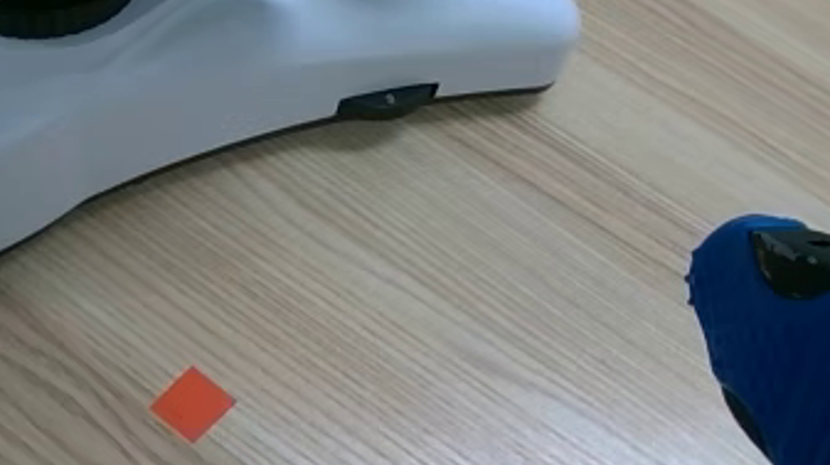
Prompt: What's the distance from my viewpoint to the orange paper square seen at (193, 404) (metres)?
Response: 0.306 meters

